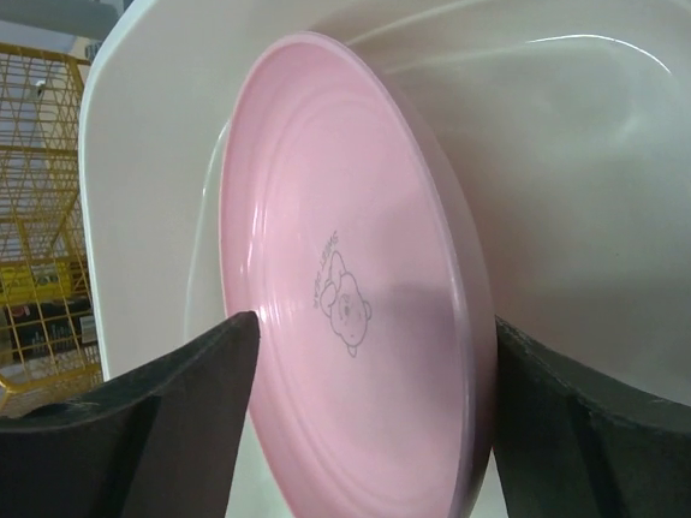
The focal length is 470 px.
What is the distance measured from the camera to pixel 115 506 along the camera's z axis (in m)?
0.069

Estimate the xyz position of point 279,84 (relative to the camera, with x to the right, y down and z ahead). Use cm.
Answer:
(-2.4, -6.5, 17.7)

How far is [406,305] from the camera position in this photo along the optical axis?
0.158m

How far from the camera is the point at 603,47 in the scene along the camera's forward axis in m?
0.130

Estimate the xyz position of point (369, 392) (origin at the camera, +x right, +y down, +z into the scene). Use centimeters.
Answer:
(0.9, 5.1, 17.9)

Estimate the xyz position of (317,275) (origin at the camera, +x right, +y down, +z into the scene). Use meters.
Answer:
(-0.011, 0.007, 0.200)

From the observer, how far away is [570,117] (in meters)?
0.143

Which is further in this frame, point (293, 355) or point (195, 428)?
point (293, 355)

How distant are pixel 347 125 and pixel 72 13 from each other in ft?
0.589

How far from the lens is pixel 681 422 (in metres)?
0.059

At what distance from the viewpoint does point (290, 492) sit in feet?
0.678

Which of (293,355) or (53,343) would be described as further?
(53,343)

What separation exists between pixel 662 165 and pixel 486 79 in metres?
0.063

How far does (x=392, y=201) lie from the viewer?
15.5cm

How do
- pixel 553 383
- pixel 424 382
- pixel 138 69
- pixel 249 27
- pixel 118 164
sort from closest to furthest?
pixel 553 383 → pixel 424 382 → pixel 249 27 → pixel 138 69 → pixel 118 164

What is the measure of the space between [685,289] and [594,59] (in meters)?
0.070

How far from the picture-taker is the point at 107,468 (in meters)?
0.067

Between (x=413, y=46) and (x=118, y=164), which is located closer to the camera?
(x=413, y=46)

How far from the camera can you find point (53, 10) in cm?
24.1

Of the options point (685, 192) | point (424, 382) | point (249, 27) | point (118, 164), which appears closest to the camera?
point (685, 192)

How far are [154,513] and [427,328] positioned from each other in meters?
0.094

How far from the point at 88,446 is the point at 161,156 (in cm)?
20.5

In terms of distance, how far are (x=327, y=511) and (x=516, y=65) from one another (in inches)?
7.14
